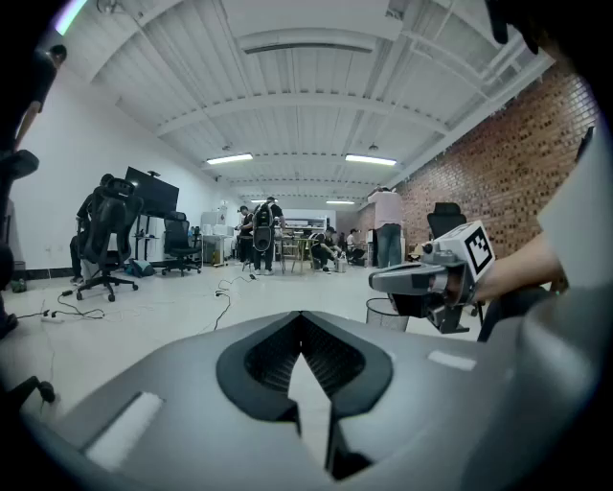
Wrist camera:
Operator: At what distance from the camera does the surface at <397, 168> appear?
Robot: 3.32 m
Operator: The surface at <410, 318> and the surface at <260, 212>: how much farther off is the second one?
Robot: 1.65 m
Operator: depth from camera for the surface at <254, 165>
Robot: 3.90 m
